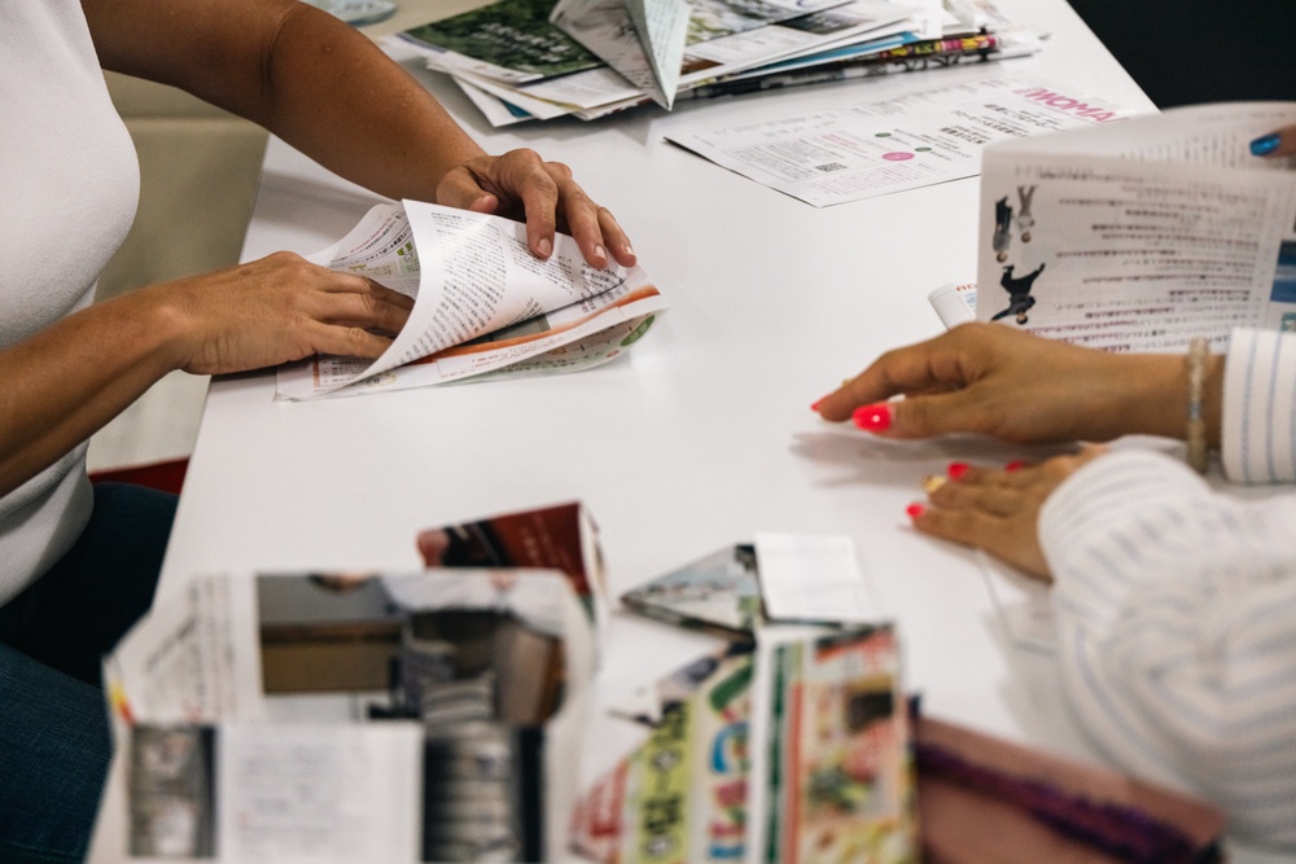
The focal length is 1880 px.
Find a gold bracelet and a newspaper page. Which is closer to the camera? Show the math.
Gold bracelet: at (1195, 404), depth ≈ 81.5 cm
Newspaper page: at (894, 140), depth ≈ 116.9 cm
Depths: 81.5 < 116.9
Closer: gold bracelet
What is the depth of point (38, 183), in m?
0.971
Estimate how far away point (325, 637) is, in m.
0.683
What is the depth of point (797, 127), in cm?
120.5
